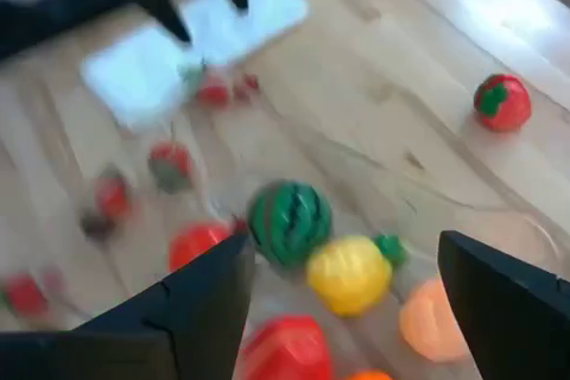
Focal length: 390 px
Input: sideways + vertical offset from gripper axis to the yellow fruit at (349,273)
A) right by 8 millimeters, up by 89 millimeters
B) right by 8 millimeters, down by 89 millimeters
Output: B)
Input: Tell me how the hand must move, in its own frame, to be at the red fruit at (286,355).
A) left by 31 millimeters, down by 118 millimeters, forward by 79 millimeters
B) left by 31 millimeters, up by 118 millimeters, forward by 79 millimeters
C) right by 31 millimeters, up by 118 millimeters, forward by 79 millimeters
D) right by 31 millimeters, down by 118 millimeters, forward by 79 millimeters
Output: A)
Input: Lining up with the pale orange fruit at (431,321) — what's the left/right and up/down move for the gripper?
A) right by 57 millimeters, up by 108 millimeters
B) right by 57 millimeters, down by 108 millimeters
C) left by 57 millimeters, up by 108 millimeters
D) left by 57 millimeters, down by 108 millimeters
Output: B)
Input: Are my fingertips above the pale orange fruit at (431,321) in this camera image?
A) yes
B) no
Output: A)
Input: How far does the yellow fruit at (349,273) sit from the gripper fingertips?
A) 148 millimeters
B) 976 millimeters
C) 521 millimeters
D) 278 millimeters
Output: A)
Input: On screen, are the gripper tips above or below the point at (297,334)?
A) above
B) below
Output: A)
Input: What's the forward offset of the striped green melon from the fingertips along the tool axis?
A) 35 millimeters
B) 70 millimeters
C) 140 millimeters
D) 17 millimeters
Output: C)
